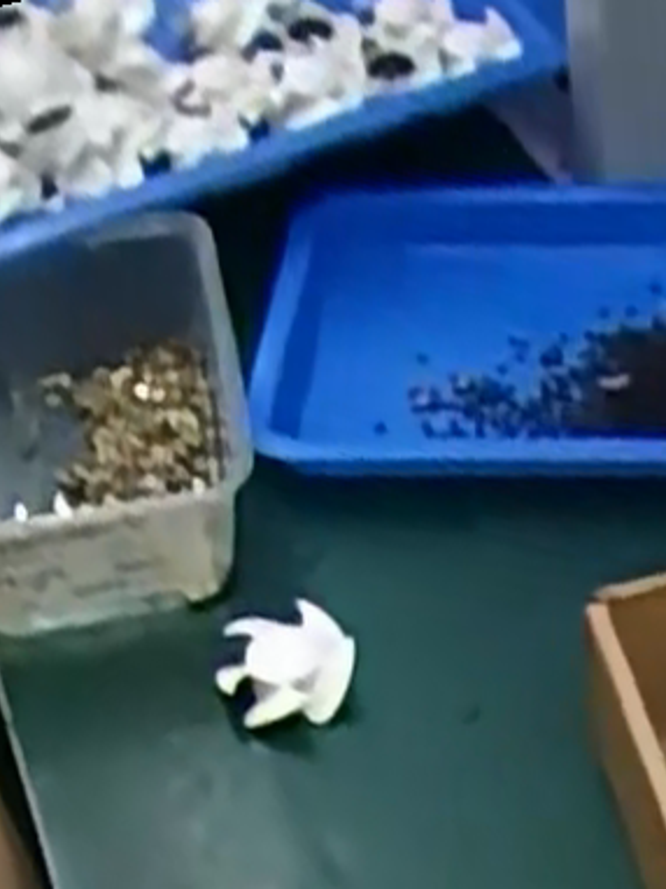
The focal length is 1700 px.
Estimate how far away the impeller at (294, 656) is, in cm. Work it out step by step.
Endpoints: (216, 672), (353, 672)
Actual span ≈ 4.6 cm
Apparent span = 353 - 216 = 137 px
Distance from the camera = focal length · actual span / apparent span = 1700 · 4.6 / 137 = 57.1 cm
